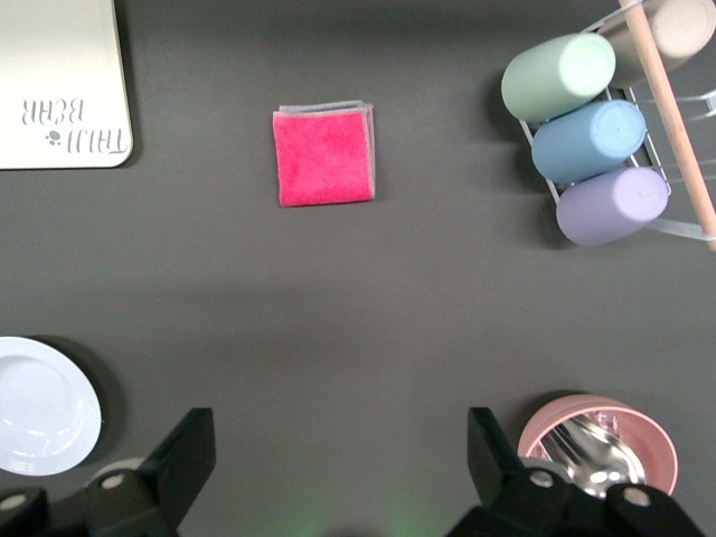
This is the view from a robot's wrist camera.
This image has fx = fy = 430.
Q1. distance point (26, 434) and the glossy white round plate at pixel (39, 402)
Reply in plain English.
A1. From point (26, 434) to the glossy white round plate at pixel (39, 402) it is 58 millimetres.

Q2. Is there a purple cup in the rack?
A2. Yes, a purple cup is in the rack at the upper right.

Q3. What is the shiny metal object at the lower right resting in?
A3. The shiny metal object is in a pink bowl or cup.

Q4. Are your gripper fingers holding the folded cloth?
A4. No, the folded cloth is lying on the grey surface away from your gripper.

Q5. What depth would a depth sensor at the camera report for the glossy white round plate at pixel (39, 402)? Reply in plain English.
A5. The photo places the glossy white round plate at pixel (39, 402) at a depth of 636 millimetres.

